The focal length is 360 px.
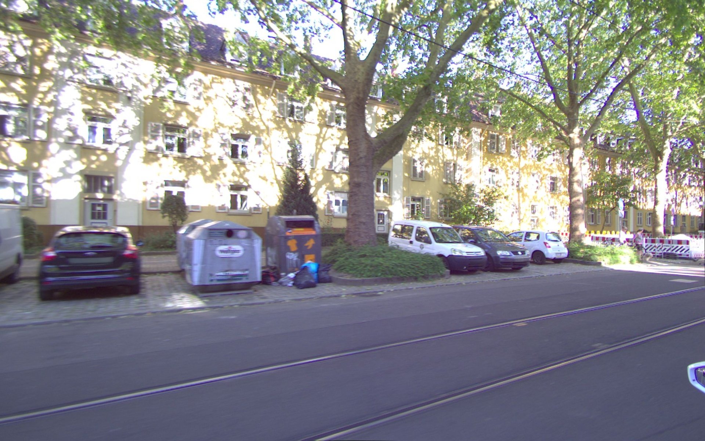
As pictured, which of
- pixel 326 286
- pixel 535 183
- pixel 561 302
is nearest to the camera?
pixel 561 302

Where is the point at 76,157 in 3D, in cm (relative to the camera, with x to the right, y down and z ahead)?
(-1340, -303, 1737)

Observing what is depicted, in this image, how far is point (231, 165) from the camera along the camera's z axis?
21.2 meters

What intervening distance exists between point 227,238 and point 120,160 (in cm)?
1396

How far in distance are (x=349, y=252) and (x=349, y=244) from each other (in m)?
0.46

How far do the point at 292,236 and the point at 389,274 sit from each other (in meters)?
2.87

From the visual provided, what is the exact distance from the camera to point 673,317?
6.25 meters

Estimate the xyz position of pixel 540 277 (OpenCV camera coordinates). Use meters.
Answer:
(5.87, 1.66, 11.45)

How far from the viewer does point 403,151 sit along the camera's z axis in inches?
1093

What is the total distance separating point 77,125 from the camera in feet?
56.9

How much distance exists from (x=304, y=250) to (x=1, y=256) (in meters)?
6.82

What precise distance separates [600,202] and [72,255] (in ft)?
138

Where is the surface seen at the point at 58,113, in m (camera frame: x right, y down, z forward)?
(-13.96, -4.95, 17.04)

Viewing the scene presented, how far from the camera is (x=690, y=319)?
6.12 meters

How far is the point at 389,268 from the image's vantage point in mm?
10336

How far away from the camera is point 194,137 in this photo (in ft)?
66.1

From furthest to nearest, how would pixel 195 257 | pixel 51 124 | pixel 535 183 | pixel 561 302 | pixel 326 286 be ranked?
pixel 535 183 > pixel 51 124 > pixel 326 286 > pixel 195 257 > pixel 561 302

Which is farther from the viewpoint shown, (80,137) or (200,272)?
(80,137)

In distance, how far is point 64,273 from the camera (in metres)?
7.08

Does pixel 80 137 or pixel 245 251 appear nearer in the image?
pixel 245 251

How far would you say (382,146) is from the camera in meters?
13.5

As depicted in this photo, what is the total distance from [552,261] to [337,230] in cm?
1325

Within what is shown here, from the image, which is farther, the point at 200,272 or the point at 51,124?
the point at 51,124
